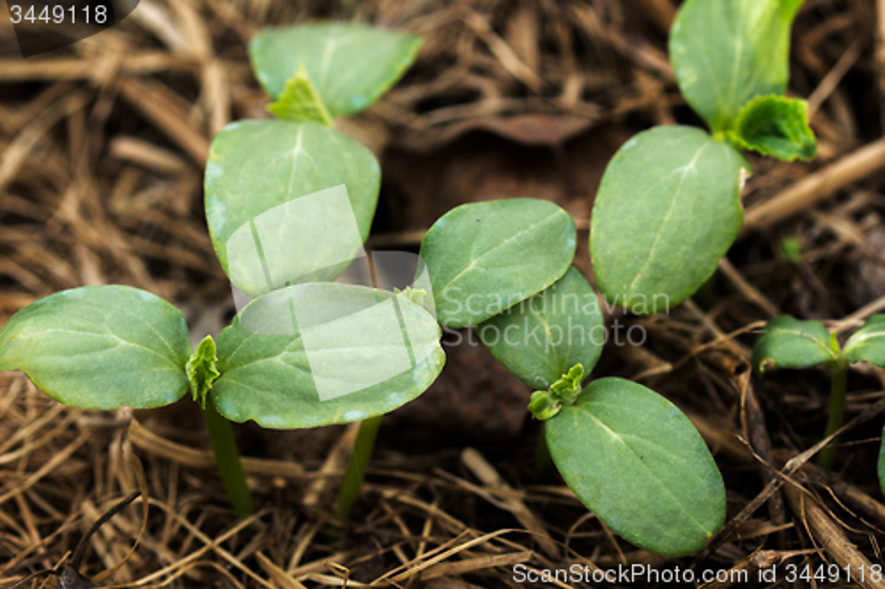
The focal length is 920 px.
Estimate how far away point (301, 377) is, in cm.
15.9
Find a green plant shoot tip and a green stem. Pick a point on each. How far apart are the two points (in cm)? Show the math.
Green plant shoot tip: at (202, 370), depth ≈ 16.1 cm
Green stem: at (227, 458), depth ≈ 17.7 cm
Offset across the image ≈ 1.8 cm
Depth offset = 17.7 − 16.1 = 1.6 cm
Distance = √(offset across the image² + depth offset²) = √(1.8² + 1.6²) = 2.4 cm
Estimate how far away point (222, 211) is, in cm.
17.4
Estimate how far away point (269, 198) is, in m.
0.18
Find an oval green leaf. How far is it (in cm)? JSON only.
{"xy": [324, 356], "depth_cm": 16.0}
